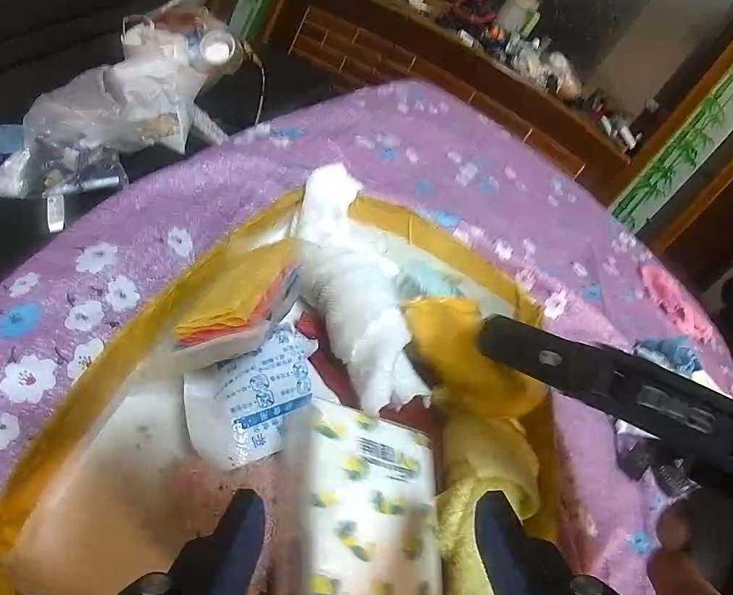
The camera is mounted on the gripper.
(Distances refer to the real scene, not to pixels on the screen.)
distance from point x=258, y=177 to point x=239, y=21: 1.41m.
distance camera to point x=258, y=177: 0.29m.
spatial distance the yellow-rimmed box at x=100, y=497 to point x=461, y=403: 0.16m.
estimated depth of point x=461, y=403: 0.20m.
